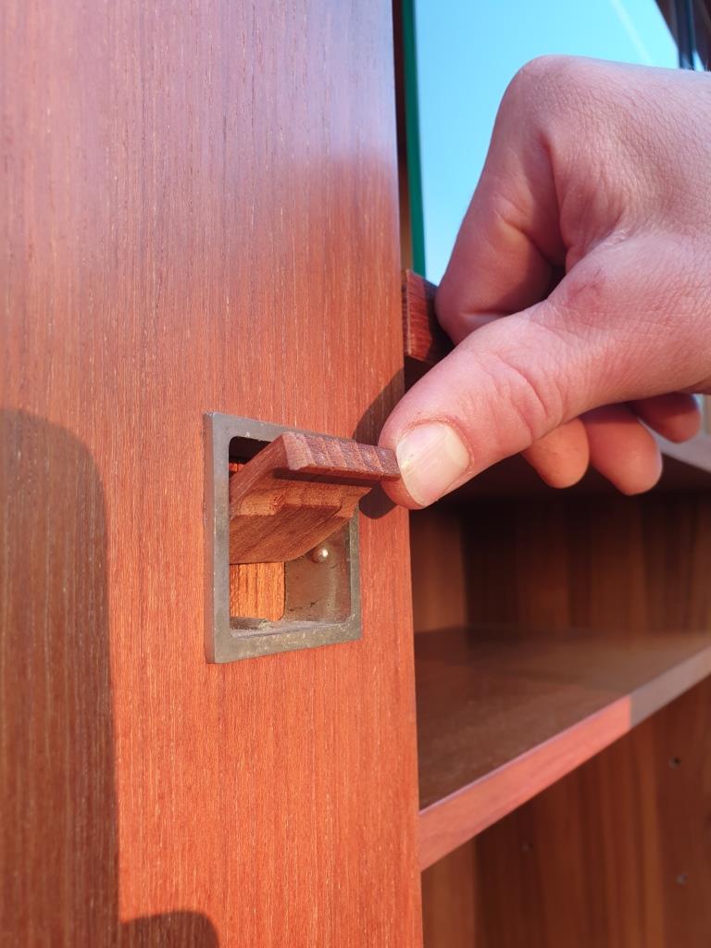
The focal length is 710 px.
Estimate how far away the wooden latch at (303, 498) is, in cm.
14.4
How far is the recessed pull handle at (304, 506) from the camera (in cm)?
14.4
